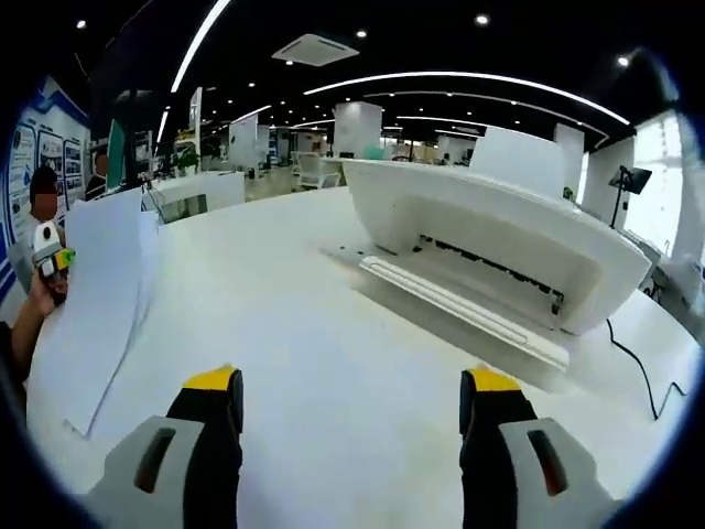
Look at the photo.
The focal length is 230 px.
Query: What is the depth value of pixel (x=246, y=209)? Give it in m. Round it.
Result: 0.61 m
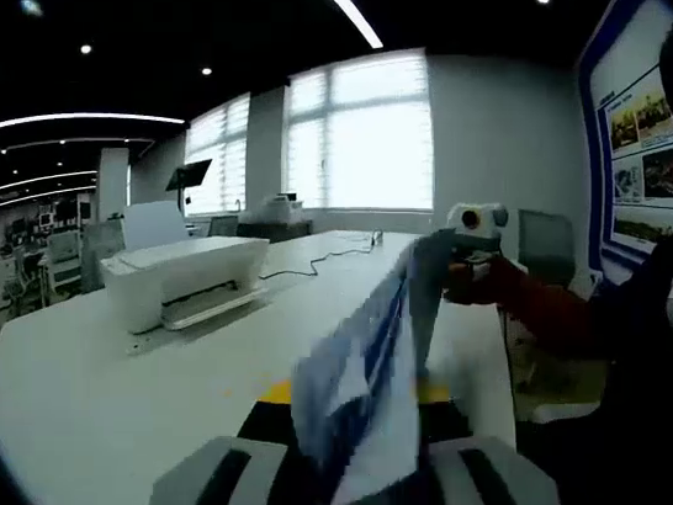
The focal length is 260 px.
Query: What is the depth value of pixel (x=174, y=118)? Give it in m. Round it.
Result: 3.26 m
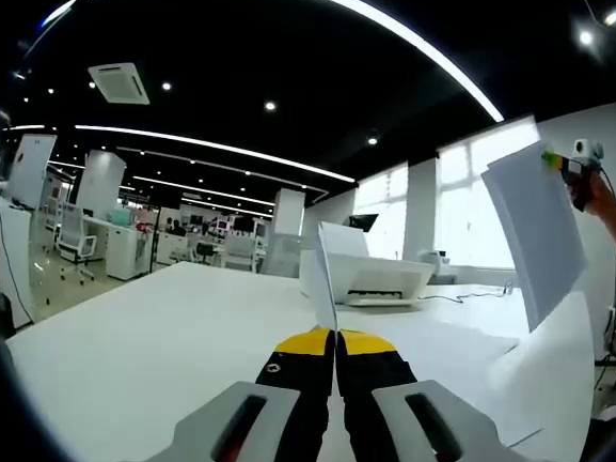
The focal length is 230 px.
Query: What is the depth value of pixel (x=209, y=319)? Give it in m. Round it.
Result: 0.33 m
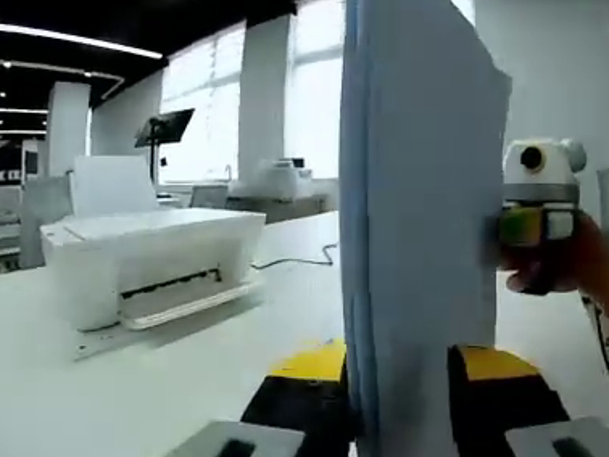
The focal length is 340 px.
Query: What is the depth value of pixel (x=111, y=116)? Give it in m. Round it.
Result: 5.46 m
